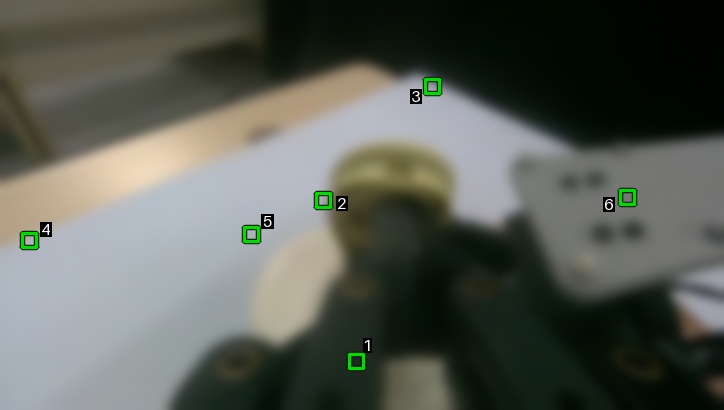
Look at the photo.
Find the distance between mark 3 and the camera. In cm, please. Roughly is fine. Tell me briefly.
51 cm from the camera.
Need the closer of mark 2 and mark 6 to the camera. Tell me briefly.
The nearer one is mark 6.
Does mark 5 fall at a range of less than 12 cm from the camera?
no
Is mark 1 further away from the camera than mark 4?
no
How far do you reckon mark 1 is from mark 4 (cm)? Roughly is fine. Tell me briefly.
The distance is about 30 cm.
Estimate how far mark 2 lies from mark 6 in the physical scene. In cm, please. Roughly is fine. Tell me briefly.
25 cm
